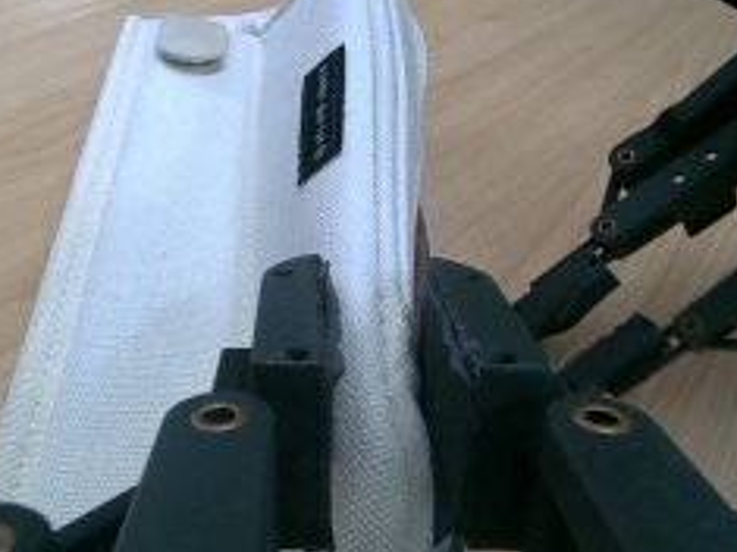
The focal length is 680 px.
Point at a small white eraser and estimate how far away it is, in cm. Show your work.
Position in the image: (192, 36)
Endpoints: (158, 40), (227, 40)
Span in pixels = 227 - 158 = 69 px
Physical span ~ 2.5 cm
Depth = focal length * physical span / span in pixels = 680 * 2.5 / 69 = 24.6 cm
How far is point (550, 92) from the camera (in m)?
0.325
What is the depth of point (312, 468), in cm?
8.5
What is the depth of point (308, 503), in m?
0.086
